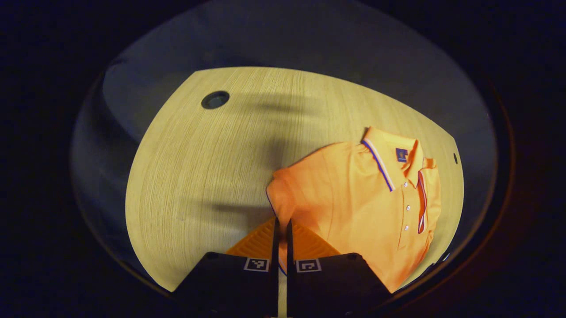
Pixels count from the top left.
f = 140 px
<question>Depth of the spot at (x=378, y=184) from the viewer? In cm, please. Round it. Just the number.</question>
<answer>19</answer>
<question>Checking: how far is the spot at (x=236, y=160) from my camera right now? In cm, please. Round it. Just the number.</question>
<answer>19</answer>
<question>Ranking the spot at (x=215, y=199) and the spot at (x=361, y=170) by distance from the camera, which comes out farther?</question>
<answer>spot at (x=361, y=170)</answer>
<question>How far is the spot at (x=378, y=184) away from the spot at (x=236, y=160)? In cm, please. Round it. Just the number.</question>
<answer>23</answer>
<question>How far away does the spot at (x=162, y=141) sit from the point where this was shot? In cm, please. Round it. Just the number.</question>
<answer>19</answer>
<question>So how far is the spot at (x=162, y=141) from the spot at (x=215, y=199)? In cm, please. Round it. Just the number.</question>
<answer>17</answer>
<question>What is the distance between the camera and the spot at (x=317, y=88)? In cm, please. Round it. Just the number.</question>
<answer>26</answer>
